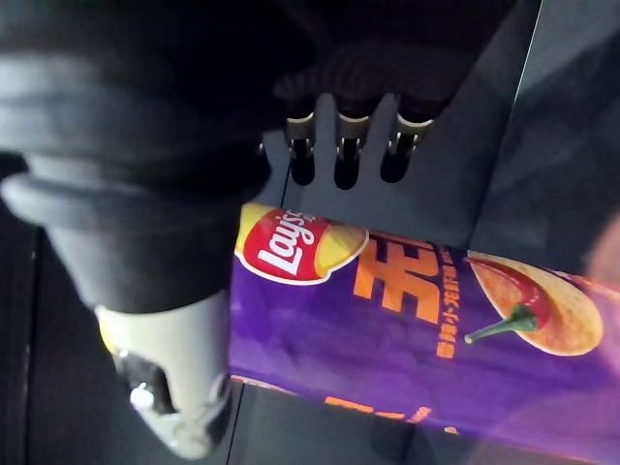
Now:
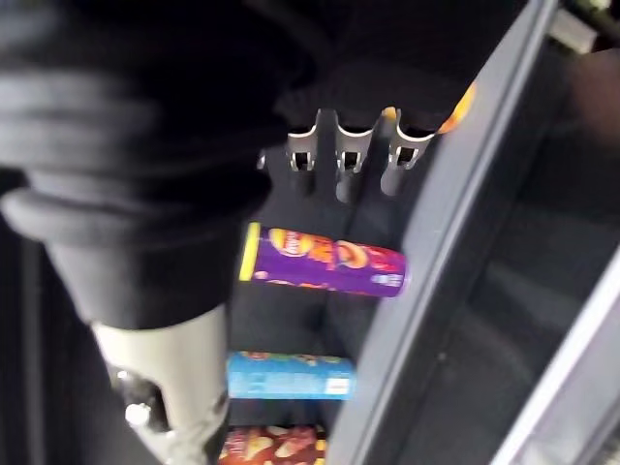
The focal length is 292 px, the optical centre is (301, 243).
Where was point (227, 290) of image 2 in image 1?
on the gripper
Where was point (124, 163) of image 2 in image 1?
on the gripper
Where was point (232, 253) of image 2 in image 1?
on the gripper
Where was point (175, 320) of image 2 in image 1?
on the gripper
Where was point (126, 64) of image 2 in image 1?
on the gripper
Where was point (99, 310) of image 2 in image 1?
on the gripper
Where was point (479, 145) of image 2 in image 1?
out of view
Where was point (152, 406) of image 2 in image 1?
on the gripper
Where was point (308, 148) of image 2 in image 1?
moved
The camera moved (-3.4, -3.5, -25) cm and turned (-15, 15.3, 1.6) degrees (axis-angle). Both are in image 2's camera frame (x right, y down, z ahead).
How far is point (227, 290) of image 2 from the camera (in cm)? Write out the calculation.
In image 1: it moves with the camera, so can't triangulate
Estimated depth ≈ 7.2 cm
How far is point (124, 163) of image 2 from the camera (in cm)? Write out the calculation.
In image 1: it moves with the camera, so can't triangulate
Estimated depth ≈ 4.3 cm
